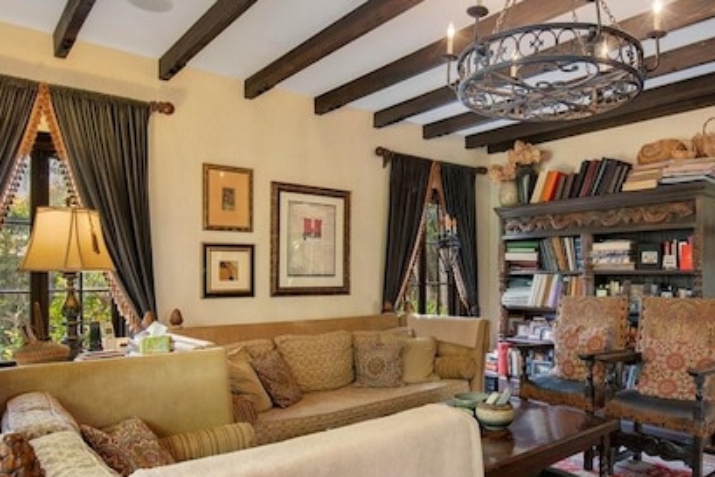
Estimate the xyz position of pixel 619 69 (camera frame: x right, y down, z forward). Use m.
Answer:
(0.93, -0.60, 1.94)

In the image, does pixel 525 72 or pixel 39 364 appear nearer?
pixel 39 364

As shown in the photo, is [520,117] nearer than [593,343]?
Yes

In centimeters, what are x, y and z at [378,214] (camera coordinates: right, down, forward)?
(20, -21, 490)

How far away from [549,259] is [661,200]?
45.0 inches

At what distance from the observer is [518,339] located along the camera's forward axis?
495 centimetres

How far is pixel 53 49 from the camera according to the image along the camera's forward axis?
11.6ft

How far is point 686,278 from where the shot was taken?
13.8 feet

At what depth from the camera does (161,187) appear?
3.84 meters

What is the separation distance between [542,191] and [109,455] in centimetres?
413

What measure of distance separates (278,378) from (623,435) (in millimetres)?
2121

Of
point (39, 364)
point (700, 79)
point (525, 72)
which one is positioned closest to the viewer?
point (39, 364)

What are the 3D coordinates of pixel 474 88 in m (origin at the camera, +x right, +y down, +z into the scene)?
(0.49, -0.61, 2.29)

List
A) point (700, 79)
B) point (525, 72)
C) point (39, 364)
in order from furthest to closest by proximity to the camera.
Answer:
point (700, 79) > point (525, 72) > point (39, 364)

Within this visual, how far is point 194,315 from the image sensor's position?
3.91 metres

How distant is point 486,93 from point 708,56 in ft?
6.10

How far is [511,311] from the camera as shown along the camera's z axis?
521 cm

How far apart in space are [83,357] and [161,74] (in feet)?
6.48

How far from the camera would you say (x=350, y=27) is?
305 cm

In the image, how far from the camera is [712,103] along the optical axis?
4077 mm

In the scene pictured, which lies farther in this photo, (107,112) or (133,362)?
(107,112)

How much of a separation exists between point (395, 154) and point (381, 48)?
4.97 ft

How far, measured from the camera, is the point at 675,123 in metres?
4.31
